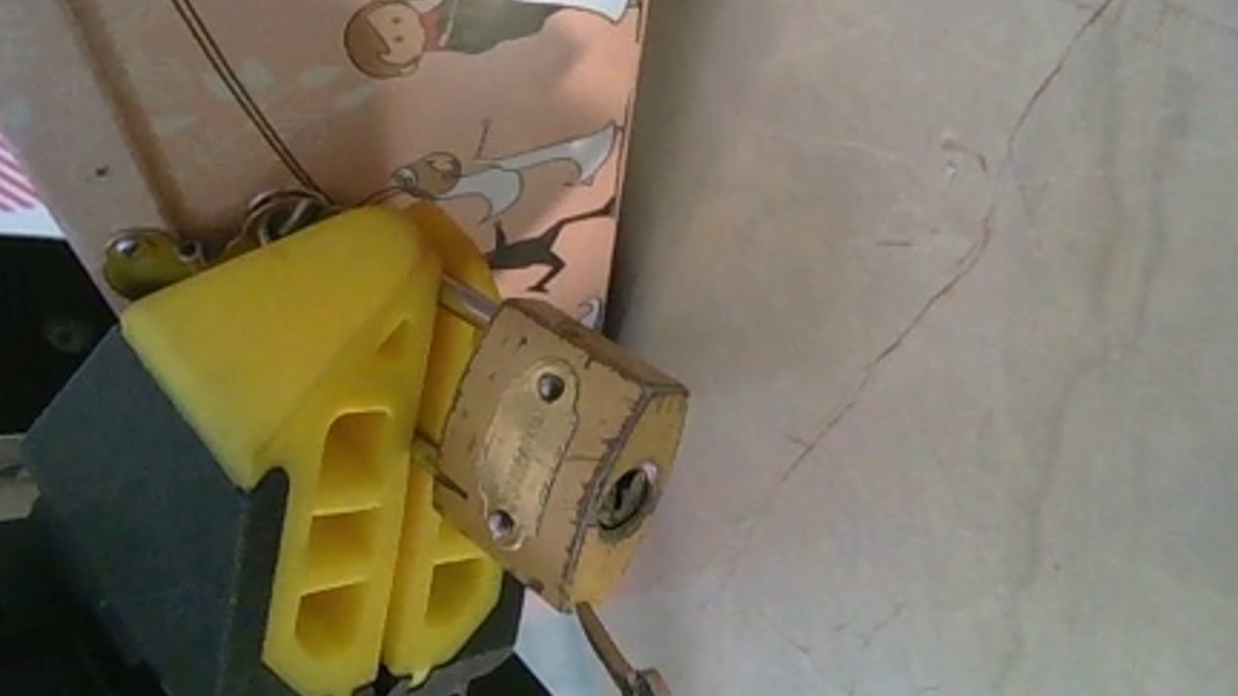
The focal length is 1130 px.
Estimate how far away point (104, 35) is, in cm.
12.7
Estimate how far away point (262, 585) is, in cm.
13.7
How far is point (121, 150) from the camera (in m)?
0.140
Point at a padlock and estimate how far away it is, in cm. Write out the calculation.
Position in the image: (565, 451)
Endpoints: (474, 541), (589, 329)
Size in the image = sqrt((589 - 474)^2 + (541 - 329)^2) = 241 px
True size ≈ 3.0 cm
Distance = focal length * true size / size in the image = 1130 * 3.0 / 241 = 14.1 cm
